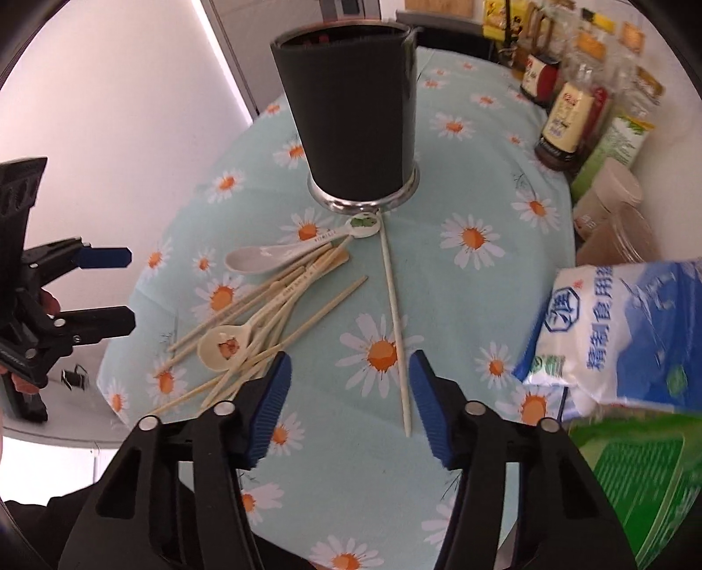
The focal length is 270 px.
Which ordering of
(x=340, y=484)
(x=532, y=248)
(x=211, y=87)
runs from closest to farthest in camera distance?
(x=340, y=484) < (x=532, y=248) < (x=211, y=87)

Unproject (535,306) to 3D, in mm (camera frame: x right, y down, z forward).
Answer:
(184, 15, 218)

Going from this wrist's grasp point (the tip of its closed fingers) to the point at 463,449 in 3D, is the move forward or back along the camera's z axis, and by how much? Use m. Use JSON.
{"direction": "back", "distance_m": 0.066}

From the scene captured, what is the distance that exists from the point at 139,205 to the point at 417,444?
62.04 inches

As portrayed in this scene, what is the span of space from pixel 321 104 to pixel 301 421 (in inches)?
9.84

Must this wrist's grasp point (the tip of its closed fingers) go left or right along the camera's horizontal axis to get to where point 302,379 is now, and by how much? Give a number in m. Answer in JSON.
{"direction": "left", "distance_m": 0.040}

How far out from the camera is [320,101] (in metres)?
0.16

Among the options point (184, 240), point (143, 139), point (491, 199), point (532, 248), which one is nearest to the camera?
point (532, 248)

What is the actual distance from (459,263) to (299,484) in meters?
0.25

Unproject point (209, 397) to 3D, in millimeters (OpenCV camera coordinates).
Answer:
(-132, 103, 219)

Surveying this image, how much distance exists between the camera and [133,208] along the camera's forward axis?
3.405ft

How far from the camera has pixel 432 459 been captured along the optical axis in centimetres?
18.3

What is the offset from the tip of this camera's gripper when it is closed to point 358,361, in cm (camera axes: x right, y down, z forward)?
(0.8, 2.4, 9.3)

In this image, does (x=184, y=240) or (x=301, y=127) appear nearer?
(x=301, y=127)

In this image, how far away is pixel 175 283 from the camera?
274mm

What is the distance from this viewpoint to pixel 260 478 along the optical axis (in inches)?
7.43

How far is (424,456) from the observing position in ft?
0.61

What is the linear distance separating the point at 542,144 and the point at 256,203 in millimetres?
390

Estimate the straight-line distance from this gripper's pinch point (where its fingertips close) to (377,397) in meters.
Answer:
0.10

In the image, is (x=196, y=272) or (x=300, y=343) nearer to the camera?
(x=300, y=343)

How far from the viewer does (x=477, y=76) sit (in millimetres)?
400

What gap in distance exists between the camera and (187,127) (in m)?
1.12

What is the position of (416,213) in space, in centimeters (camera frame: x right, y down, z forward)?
(7.2, -8.2, 27.0)

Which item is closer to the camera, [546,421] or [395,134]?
[546,421]

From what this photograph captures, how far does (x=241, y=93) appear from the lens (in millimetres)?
1262

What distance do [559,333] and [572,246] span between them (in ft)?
0.46

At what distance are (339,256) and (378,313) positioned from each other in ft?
0.22
